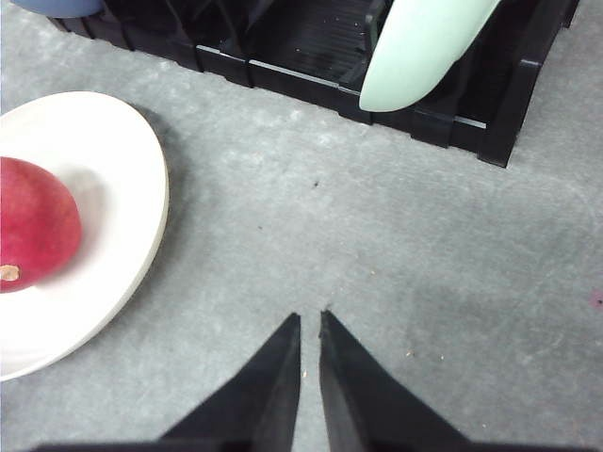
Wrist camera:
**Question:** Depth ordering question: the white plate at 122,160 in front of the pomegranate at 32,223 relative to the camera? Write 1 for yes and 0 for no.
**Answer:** 0

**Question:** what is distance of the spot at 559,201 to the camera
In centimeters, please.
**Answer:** Close to 22 centimeters.

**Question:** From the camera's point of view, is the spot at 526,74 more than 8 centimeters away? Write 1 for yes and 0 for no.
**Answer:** 1

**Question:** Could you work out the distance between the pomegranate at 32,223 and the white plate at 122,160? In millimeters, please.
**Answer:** I'd say 86 millimeters.

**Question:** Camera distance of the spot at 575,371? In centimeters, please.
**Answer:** It's 19 centimeters away.

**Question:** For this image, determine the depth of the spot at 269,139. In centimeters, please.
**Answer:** About 28 centimeters from the camera.

